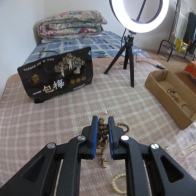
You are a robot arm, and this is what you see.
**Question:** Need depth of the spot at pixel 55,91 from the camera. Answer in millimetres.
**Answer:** 302 mm

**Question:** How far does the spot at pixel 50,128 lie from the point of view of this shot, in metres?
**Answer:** 0.242 m

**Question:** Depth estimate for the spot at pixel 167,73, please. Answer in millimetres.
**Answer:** 395 mm

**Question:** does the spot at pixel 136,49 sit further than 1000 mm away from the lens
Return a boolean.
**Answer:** False

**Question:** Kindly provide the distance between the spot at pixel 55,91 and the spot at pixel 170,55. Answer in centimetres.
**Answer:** 200.3 cm

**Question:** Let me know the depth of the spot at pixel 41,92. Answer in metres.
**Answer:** 0.275 m

